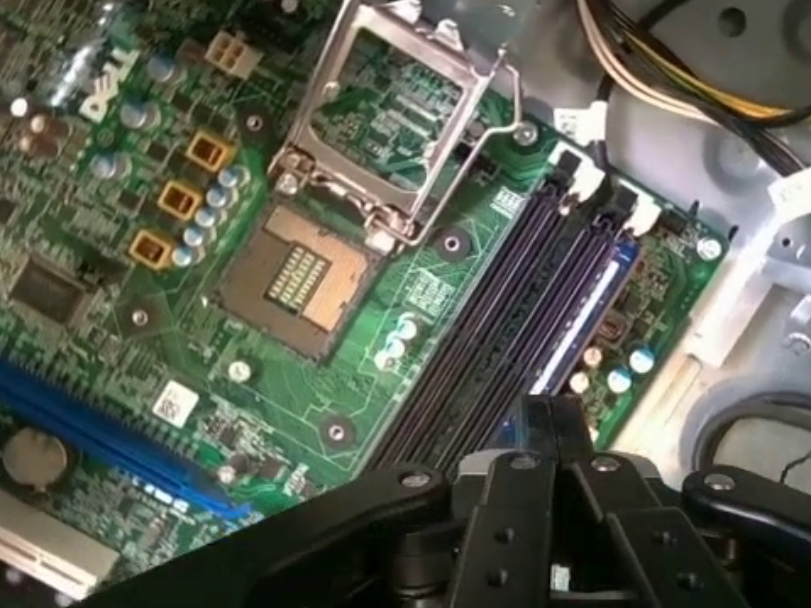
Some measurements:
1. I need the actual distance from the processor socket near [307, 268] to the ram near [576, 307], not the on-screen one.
about 9.0 cm
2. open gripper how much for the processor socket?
about 4.1 cm
